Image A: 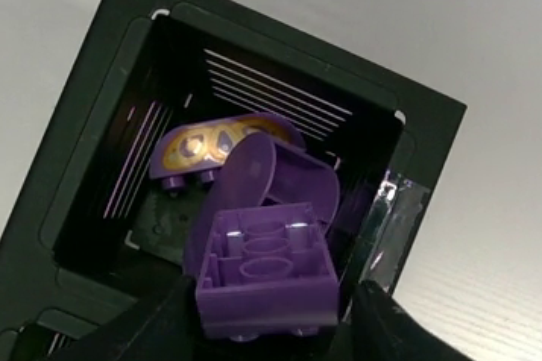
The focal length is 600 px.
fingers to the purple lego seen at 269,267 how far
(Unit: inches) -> 0.4 inches
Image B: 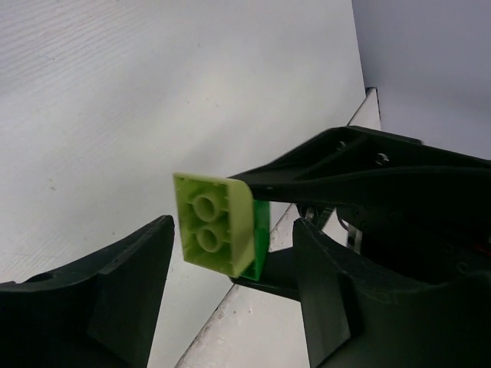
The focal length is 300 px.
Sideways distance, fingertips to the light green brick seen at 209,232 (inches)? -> 0.3 inches left
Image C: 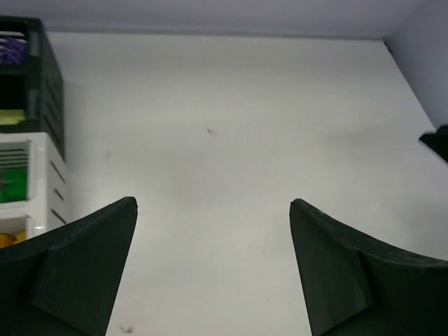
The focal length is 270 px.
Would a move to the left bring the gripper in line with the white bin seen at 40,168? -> yep
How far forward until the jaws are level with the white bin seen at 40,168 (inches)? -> 4.6 inches
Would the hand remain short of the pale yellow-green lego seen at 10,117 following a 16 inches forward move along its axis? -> nope
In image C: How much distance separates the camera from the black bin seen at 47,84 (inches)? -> 14.9 inches
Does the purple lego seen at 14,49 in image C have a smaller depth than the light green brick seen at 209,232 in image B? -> nope
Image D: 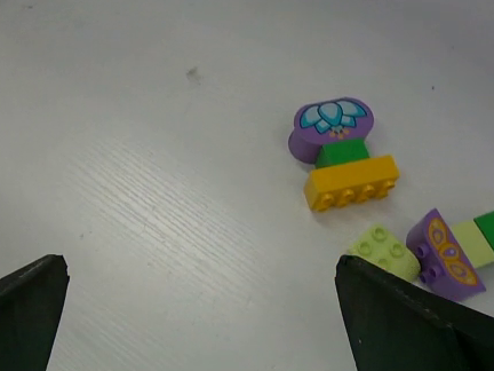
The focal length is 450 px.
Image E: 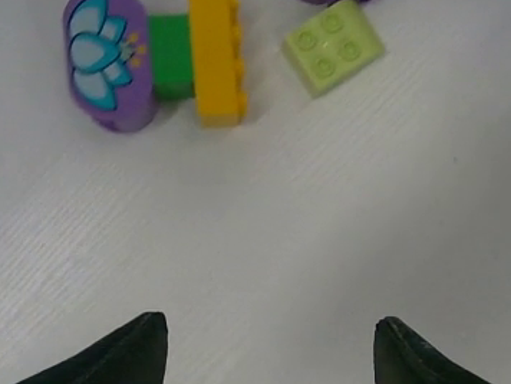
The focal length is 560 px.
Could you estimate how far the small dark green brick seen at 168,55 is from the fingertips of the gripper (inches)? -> 6.4 inches
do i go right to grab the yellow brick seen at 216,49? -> nope
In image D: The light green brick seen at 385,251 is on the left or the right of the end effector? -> right
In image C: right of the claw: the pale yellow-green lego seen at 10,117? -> nope
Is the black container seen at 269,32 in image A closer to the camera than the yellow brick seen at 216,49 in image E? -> yep
